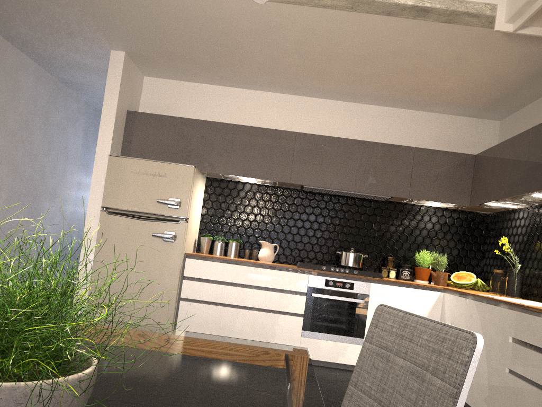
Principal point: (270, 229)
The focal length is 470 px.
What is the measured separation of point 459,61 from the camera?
3.78 metres

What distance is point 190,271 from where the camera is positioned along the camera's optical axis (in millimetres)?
4449

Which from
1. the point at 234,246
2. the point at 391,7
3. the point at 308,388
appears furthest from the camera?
the point at 234,246

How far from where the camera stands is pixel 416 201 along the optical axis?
4755 mm

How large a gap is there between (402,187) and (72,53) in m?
3.59

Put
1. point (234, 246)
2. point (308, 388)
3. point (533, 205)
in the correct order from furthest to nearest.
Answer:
point (234, 246) > point (533, 205) > point (308, 388)

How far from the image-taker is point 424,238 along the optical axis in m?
5.02

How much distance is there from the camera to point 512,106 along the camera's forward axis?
15.1 ft

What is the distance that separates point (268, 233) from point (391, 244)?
1332 mm

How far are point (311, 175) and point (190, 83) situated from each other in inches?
67.6

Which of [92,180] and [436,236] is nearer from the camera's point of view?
[92,180]

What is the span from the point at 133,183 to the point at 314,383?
3.62 m

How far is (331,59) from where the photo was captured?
4.06 metres

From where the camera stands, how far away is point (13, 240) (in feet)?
17.1

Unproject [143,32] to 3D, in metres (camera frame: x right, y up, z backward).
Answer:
(-1.09, 1.69, -4.02)

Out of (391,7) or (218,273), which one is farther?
(218,273)

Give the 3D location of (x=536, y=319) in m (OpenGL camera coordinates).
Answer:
(1.59, -0.54, -2.80)

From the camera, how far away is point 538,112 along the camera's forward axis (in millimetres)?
4300

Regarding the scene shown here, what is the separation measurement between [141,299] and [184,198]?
1009 millimetres

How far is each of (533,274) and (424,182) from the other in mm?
1319

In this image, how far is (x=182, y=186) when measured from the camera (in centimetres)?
438

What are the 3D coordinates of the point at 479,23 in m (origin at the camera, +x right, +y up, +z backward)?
(1.41, 1.39, -3.17)

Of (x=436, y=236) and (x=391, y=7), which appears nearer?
(x=391, y=7)
